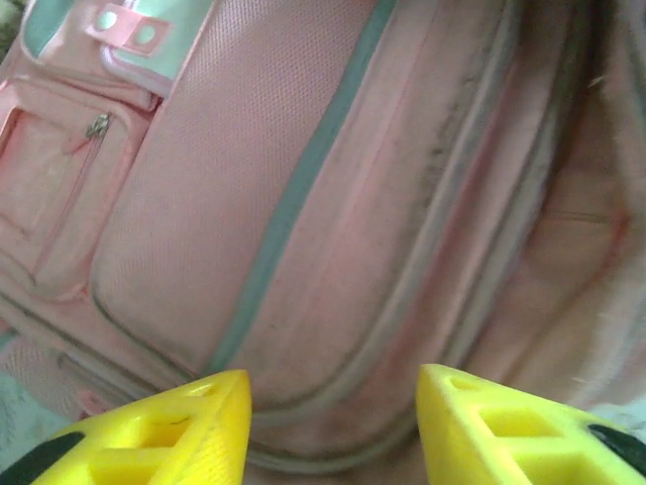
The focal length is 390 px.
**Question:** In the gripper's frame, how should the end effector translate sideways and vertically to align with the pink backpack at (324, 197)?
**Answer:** left by 0.3 cm / up by 2.3 cm

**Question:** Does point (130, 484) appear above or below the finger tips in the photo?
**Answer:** below

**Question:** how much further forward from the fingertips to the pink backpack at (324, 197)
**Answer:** about 7.0 cm

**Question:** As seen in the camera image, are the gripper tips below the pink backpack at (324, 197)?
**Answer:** yes

